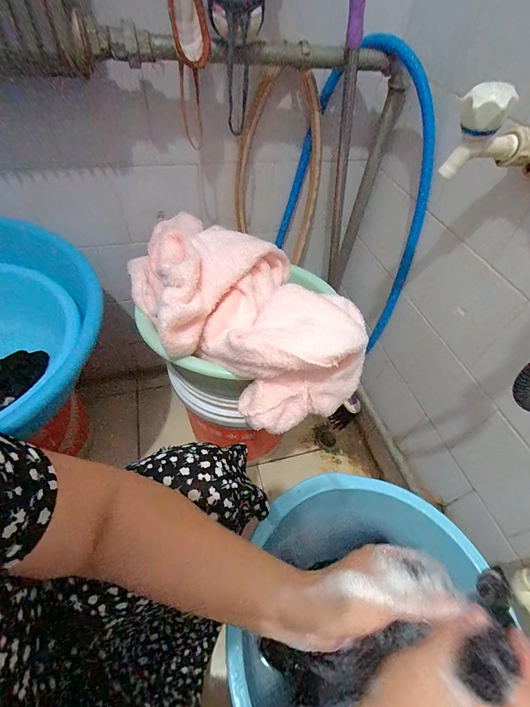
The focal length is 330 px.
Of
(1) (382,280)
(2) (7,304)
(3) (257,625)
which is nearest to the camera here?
(3) (257,625)

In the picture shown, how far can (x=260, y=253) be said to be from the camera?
499mm

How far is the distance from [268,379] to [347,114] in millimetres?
479

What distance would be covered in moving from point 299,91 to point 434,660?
72.2cm

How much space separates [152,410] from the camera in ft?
3.31

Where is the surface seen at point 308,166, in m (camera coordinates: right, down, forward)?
(0.087, -0.370, 0.649)

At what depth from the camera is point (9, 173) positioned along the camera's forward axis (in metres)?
0.58

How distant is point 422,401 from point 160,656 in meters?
0.61

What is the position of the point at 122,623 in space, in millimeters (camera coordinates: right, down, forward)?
(-155, 293, 356)

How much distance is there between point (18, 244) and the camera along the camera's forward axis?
0.57 m

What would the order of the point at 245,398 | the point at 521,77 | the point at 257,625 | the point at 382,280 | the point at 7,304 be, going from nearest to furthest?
the point at 257,625 < the point at 245,398 < the point at 521,77 < the point at 7,304 < the point at 382,280

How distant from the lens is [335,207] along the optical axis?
70.8cm

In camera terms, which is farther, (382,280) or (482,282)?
(382,280)

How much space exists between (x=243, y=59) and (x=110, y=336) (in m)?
0.63

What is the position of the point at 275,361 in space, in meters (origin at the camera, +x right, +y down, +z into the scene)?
(0.012, 0.010, 0.377)

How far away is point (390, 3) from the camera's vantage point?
1.686ft

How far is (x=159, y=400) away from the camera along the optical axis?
101.3cm

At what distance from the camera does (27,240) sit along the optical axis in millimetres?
563

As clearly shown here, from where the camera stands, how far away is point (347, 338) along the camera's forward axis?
1.268ft

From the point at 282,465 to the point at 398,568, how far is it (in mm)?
633

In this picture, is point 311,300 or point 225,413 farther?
point 225,413

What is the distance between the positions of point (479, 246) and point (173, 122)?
58.2cm

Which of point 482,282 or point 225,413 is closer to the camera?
point 482,282
